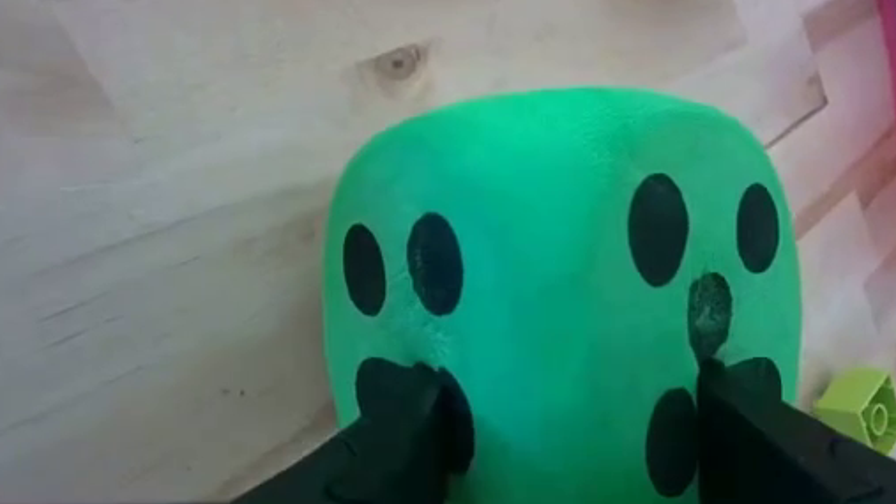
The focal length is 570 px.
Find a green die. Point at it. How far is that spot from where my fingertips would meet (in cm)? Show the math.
Where the fingertips would meet: at (570, 385), depth ≈ 11.0 cm
Green die: at (561, 262), depth ≈ 7.9 cm
Ahead = object depth − fingertip depth = 7.9 − 11.0 = -3.1 cm
Right of the fingertips ≈ -0.4 cm
Down from the fingertips ≈ -2.2 cm
Distance = √(ahead² + right² + down²) = √((-3.1)² + (-0.4)² + (-2.2)²) = 3.8 cm
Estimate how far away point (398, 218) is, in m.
0.09
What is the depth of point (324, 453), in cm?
7.0
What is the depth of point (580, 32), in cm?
18.0
